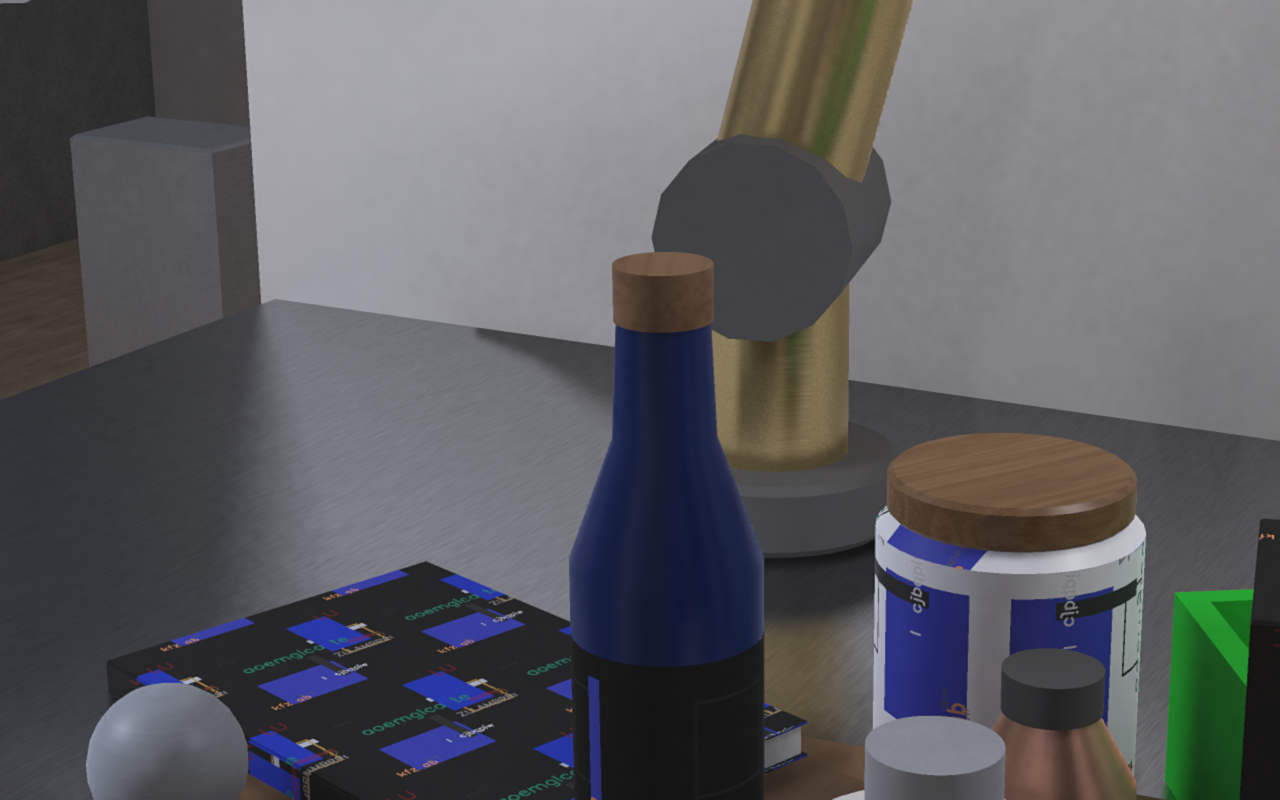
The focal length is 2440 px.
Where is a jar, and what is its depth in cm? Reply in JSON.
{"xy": [1005, 574], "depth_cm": 77.1}
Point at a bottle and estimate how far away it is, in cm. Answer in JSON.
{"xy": [666, 566], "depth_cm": 72.1}
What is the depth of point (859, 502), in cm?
114.0
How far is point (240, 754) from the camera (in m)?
0.863
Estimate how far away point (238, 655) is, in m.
0.998
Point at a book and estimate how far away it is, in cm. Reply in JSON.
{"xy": [398, 692], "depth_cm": 96.0}
